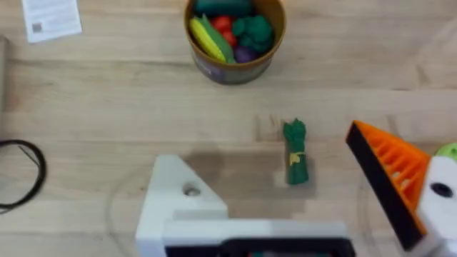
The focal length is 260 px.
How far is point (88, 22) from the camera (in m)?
0.479
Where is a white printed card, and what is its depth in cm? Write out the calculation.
Position in the image: (49, 17)
Endpoints: (25, 22), (78, 14)
Size in the image = √((78 - 25)² + (22 - 14)²) = 54 px
True size ≈ 9.6 cm
Distance = focal length · true size / size in the image = 260 · 9.6 / 54 = 46.2 cm
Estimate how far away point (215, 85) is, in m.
0.452
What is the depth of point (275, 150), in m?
0.424
